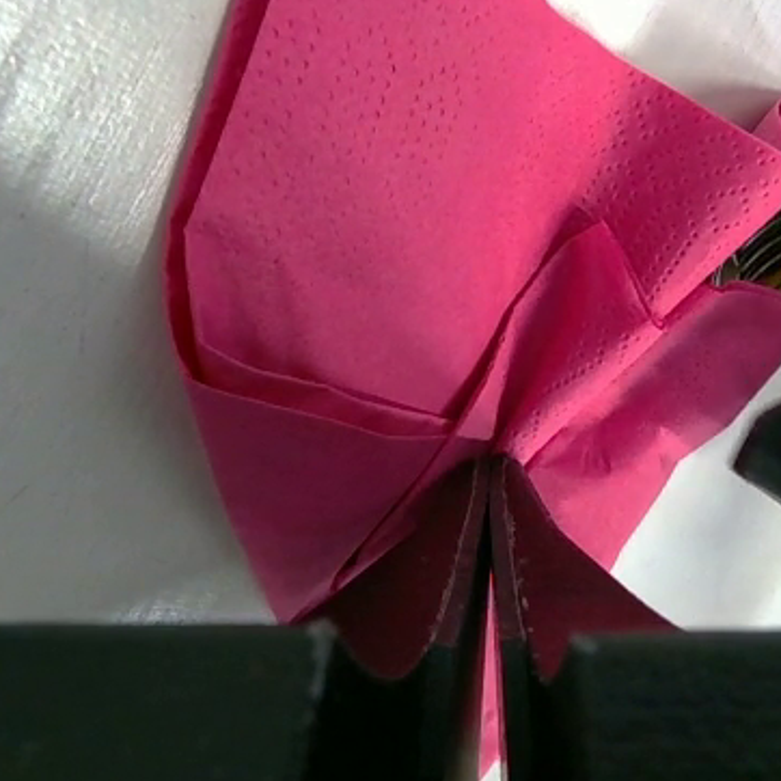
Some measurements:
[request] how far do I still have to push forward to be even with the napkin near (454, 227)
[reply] 12 mm
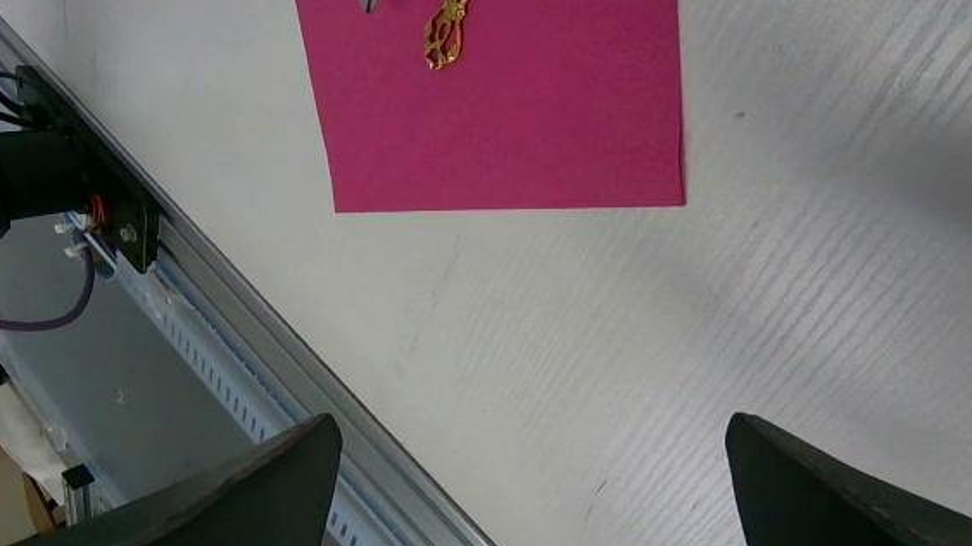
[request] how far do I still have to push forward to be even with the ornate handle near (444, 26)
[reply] 201 mm
